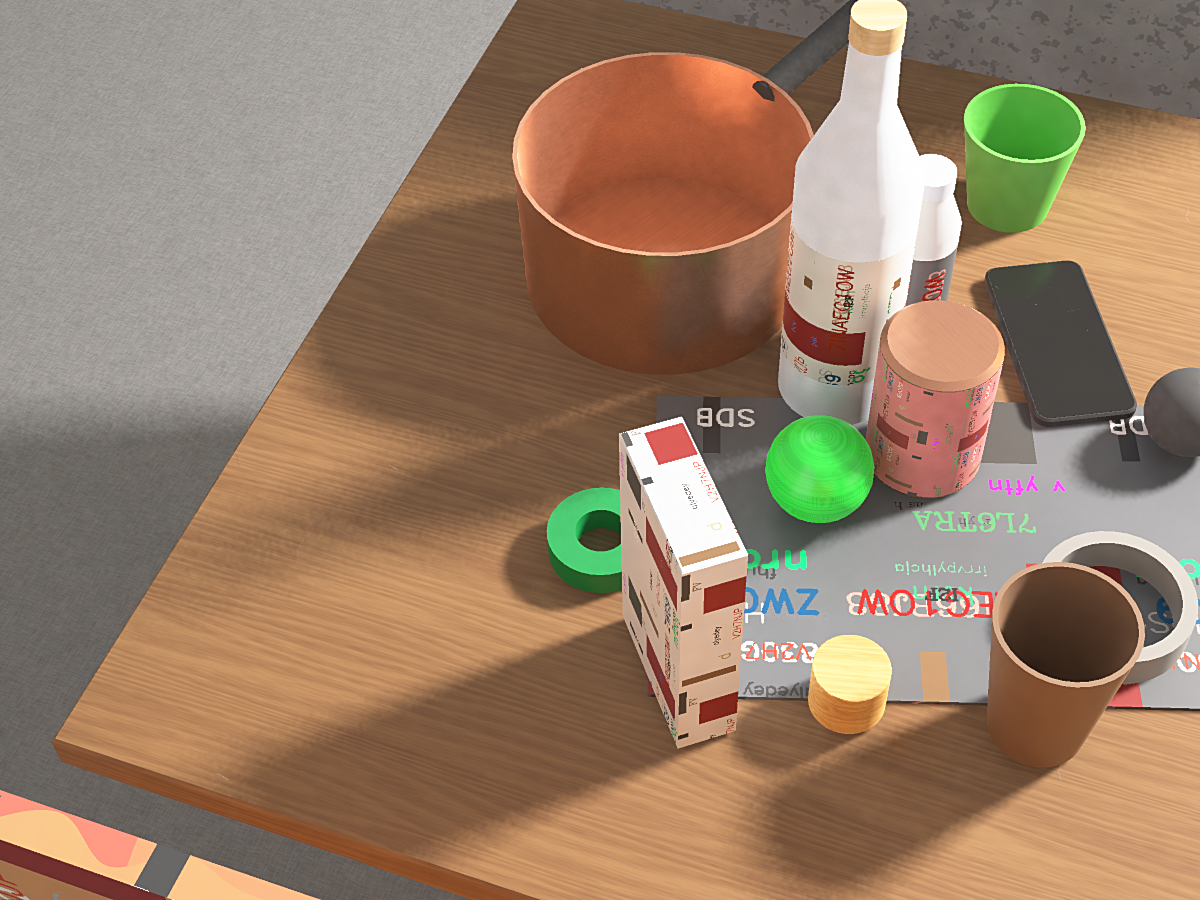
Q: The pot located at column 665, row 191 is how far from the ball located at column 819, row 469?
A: 32.5 centimetres
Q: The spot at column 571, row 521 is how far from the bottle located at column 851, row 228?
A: 24.7 centimetres
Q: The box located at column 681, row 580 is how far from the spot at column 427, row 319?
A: 41.7 centimetres
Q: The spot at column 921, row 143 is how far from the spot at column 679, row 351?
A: 29.7 centimetres
